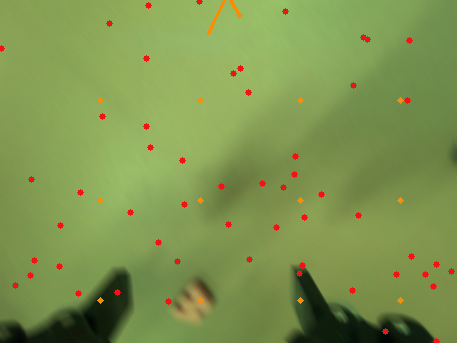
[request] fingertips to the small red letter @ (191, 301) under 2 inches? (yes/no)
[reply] no
